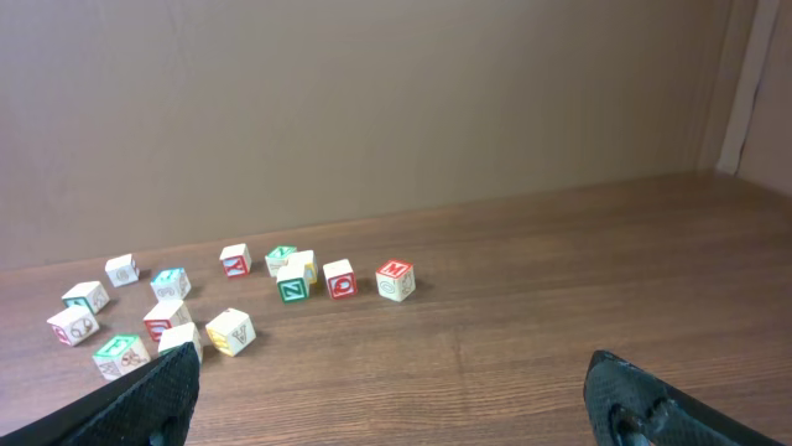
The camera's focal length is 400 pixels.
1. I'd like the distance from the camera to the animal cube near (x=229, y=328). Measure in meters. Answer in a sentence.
The camera sees the animal cube near (x=229, y=328) at a depth of 0.381 meters.
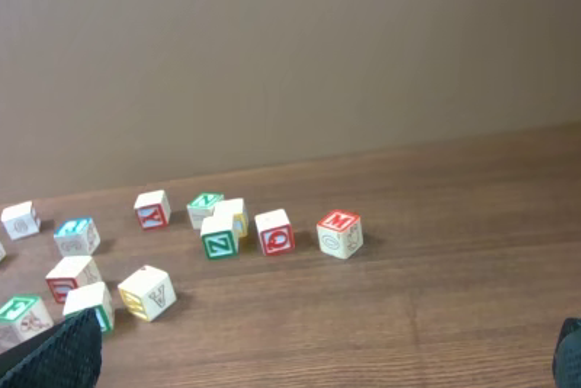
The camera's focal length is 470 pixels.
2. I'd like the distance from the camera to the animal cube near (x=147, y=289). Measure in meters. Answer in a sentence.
The camera sees the animal cube near (x=147, y=289) at a depth of 0.381 meters.
